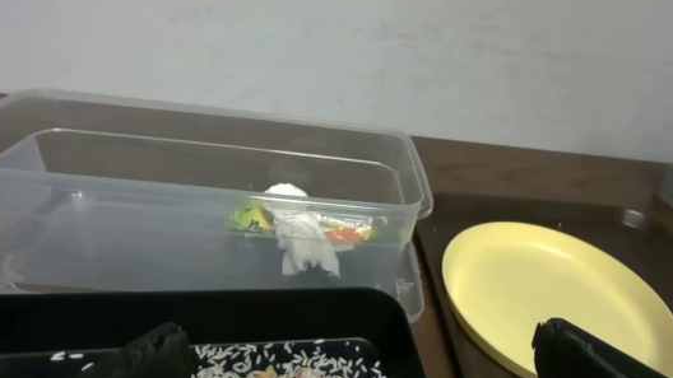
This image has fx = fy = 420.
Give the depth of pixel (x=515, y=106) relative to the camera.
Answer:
59.0 centimeters.
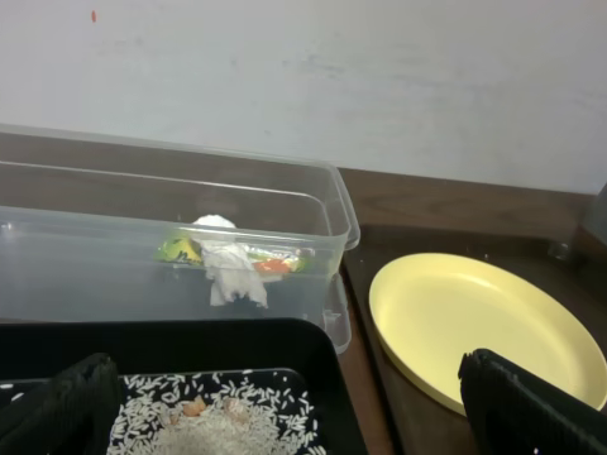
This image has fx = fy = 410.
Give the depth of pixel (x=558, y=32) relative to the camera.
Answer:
54.8 centimeters.
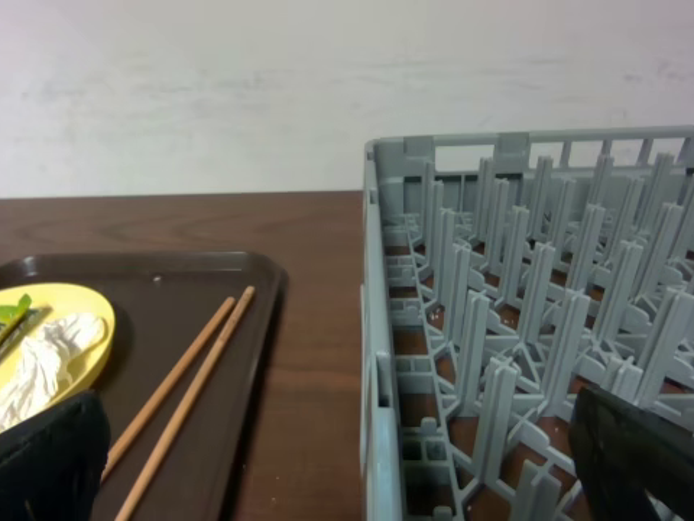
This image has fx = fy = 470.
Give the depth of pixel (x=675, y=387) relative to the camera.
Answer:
29.3 centimeters.
